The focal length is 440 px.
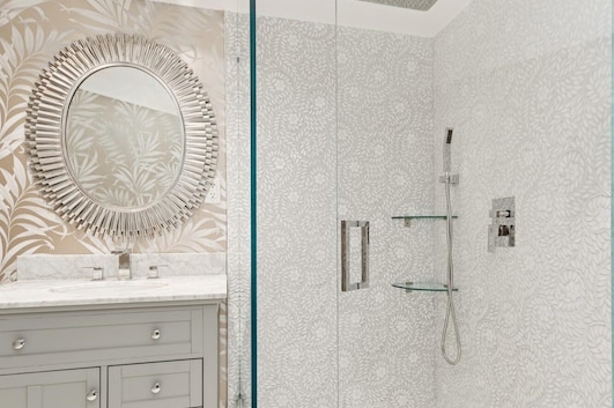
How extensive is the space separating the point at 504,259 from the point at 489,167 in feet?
0.56

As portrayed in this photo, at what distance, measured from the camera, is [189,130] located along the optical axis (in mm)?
2113

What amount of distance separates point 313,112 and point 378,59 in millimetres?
204

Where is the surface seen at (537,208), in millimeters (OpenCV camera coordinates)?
(395, 8, 747)

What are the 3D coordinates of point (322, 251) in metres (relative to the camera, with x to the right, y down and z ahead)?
(0.04, 0.11, 1.07)

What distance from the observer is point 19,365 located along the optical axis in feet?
5.00

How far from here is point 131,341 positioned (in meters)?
1.60

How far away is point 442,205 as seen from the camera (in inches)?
34.2

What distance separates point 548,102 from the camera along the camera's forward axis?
2.41 feet

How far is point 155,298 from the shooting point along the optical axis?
5.17 feet

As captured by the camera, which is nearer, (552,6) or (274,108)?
(552,6)

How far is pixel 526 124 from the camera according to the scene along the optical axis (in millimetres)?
759

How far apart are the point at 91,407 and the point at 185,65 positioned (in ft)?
4.85

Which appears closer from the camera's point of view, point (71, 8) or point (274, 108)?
point (274, 108)

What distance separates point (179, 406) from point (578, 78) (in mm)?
1589

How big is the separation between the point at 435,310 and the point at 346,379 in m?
0.28

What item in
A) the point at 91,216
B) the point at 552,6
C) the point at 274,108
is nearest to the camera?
the point at 552,6

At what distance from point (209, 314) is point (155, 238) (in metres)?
0.60

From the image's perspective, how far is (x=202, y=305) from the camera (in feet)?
5.41

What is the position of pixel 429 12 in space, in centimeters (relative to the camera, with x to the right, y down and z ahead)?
(25, -39, 89)

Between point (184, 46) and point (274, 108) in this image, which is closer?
point (274, 108)

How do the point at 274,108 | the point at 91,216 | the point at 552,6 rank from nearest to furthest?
the point at 552,6, the point at 274,108, the point at 91,216

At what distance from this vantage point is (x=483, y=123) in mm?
818
